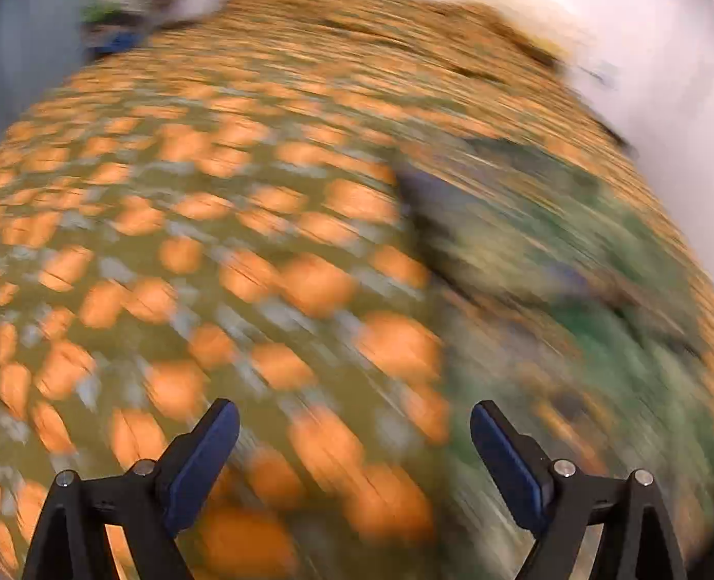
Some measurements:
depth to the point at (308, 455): 15.8cm
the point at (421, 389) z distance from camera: 19.2cm
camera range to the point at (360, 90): 42.7cm
